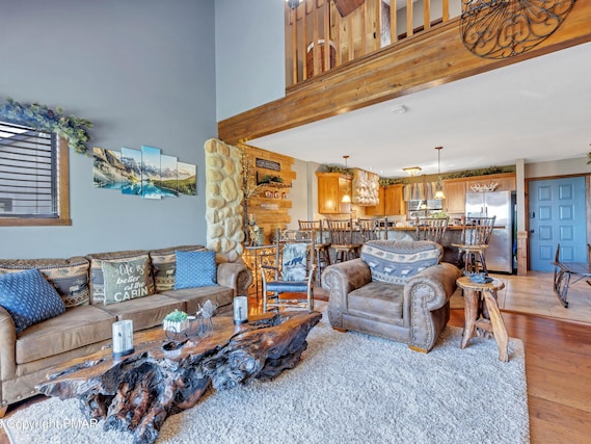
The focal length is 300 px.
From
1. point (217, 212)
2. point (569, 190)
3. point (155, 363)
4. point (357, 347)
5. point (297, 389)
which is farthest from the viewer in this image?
point (569, 190)

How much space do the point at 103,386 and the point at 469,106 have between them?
13.7 ft

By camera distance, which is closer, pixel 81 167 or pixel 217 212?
pixel 81 167

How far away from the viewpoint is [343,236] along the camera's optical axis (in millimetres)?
4703

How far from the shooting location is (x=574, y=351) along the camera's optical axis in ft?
8.13

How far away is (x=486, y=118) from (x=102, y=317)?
15.6 ft

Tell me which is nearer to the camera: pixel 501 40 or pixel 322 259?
pixel 501 40

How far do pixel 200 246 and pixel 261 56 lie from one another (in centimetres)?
259

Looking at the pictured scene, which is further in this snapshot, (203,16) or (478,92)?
(203,16)

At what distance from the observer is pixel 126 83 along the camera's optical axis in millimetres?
3335

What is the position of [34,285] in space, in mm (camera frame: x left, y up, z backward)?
(1970, -479, -2245)

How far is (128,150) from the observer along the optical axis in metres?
3.34

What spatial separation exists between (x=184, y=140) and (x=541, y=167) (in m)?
7.22

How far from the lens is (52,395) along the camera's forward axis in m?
1.39

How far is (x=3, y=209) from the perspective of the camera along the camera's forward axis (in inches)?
101

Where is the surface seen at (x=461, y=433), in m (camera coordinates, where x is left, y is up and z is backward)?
(-0.87, -1.10, -1.54)

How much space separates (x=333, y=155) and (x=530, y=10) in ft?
12.6

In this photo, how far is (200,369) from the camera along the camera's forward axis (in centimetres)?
172

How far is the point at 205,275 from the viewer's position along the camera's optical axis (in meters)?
3.32

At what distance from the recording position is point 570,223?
6.14m

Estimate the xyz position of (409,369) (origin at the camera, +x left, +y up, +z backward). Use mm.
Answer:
(-849, -1097, -2192)

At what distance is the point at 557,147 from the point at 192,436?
6799 millimetres

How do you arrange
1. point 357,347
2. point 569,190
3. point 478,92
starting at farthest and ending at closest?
point 569,190 > point 478,92 > point 357,347
